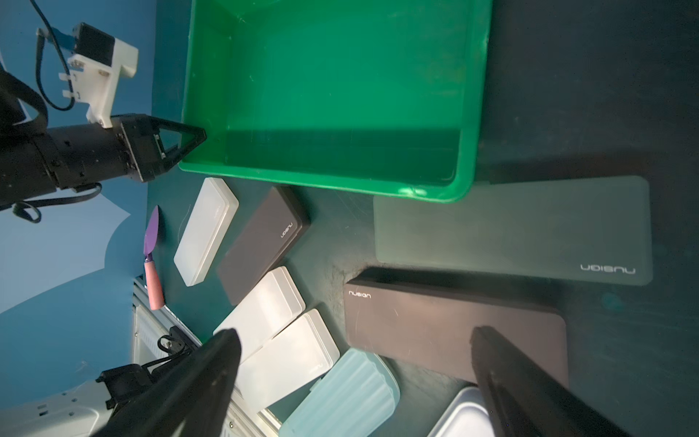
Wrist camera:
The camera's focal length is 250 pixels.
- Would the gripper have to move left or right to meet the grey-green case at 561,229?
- My answer: right.
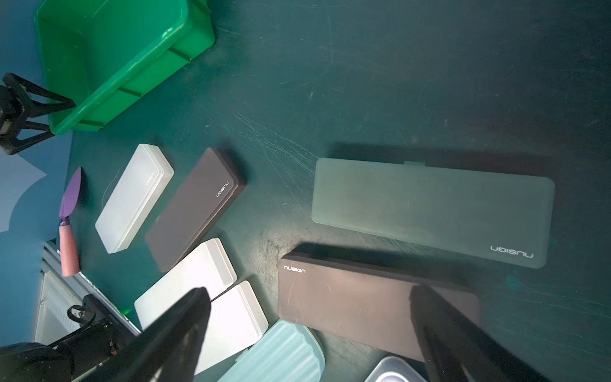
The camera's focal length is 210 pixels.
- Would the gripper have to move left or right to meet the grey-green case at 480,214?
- My answer: right.
